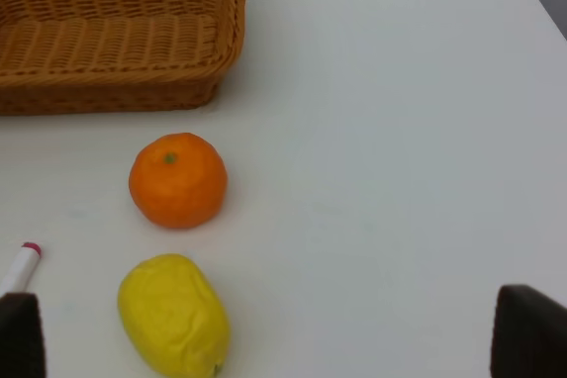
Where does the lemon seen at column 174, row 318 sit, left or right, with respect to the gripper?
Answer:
left
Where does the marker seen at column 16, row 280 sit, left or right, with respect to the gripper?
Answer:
left
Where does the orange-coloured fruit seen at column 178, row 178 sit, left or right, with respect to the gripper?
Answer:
left
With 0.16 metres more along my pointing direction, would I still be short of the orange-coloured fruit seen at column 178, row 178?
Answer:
Yes.
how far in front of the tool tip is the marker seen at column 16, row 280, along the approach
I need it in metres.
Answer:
0.263 metres along the approach axis.
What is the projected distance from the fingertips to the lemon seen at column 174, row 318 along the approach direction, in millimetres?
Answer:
It's 187 millimetres.
